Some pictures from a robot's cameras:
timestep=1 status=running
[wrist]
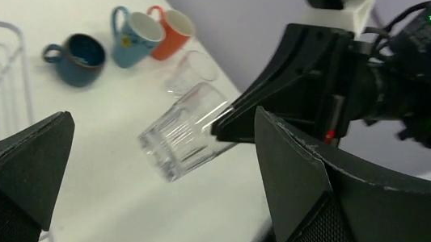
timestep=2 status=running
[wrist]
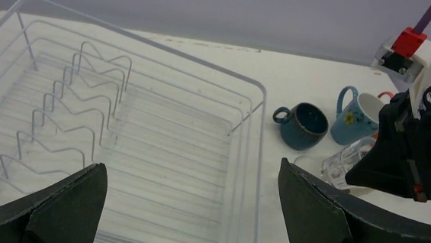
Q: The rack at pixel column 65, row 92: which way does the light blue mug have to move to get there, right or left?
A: left
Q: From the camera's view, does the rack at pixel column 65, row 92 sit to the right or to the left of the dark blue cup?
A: left
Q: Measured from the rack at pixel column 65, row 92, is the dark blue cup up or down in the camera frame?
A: down
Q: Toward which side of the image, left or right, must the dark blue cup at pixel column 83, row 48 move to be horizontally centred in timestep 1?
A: right
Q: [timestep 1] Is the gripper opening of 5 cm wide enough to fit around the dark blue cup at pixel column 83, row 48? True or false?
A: false
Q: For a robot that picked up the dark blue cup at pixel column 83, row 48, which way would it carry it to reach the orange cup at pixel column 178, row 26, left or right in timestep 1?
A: right
